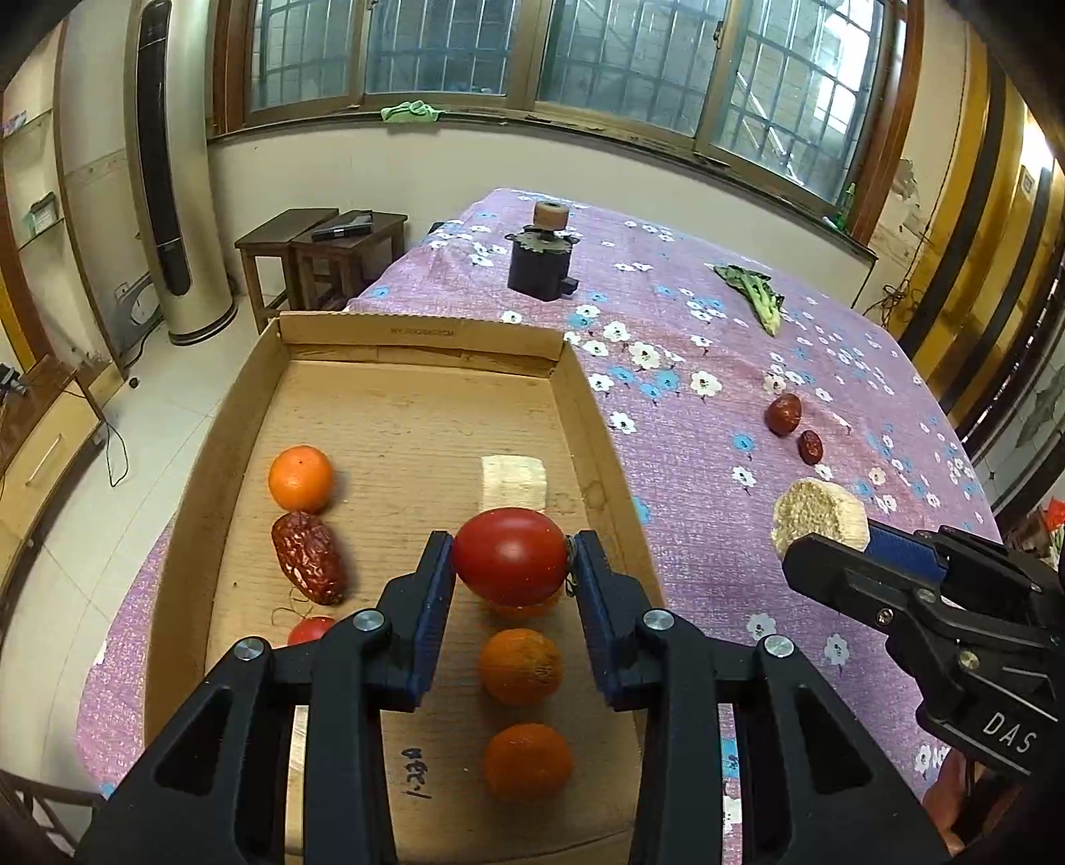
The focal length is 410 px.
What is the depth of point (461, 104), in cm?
108.5
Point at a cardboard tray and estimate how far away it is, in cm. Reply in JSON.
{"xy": [426, 406], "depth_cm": 25.3}
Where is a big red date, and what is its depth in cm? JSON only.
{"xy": [309, 557], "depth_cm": 14.9}
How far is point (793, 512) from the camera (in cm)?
10.9
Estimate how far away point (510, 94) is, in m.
1.04
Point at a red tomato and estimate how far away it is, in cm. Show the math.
Location: (510, 557)
Opposite edges: (452, 553), (567, 562)
Apparent size = √((567 - 452)² + (562 - 553)²) = 115 px
Actual size ≈ 3.2 cm
Distance = focal length × actual size / apparent size = 410 × 3.2 / 115 = 11.4 cm
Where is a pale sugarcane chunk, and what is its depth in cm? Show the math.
Location: (512, 482)
Opposite edges: (481, 483), (547, 483)
Apparent size = 547 - 481 = 66 px
Actual size ≈ 3.1 cm
Distance = focal length × actual size / apparent size = 410 × 3.1 / 66 = 19.3 cm
